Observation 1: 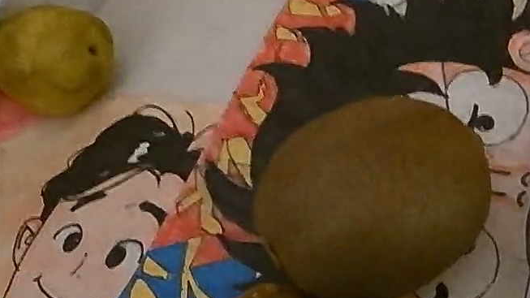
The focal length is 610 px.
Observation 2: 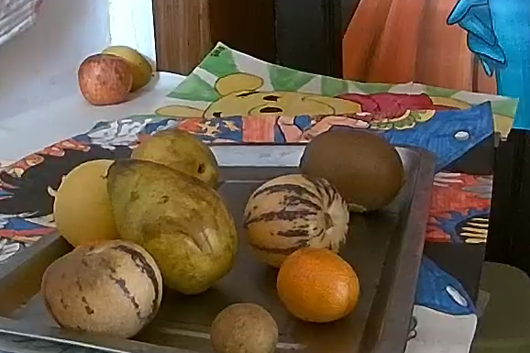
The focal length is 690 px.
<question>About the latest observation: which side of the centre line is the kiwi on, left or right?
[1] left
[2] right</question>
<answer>2</answer>
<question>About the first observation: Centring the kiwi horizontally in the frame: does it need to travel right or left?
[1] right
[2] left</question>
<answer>2</answer>
